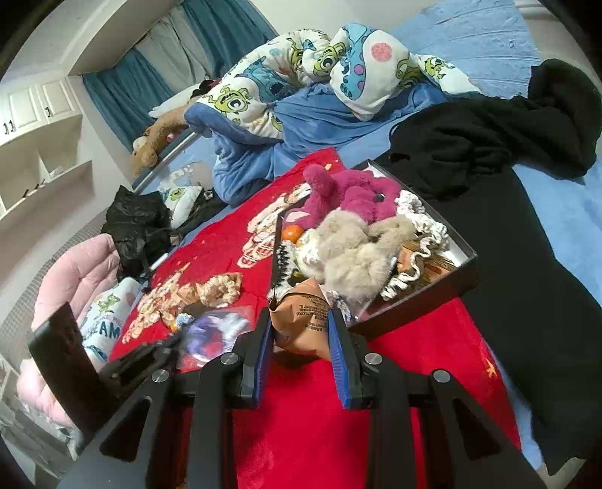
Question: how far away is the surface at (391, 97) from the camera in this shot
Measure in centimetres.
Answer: 66 centimetres

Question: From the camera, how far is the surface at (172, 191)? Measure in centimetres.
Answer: 139 centimetres

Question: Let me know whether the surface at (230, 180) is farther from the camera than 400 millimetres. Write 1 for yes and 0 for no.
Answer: 1

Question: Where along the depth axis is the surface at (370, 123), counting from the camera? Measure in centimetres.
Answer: 76 centimetres

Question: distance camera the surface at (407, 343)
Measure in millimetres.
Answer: 176 millimetres

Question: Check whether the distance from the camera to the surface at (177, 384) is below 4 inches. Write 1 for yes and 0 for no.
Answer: 1

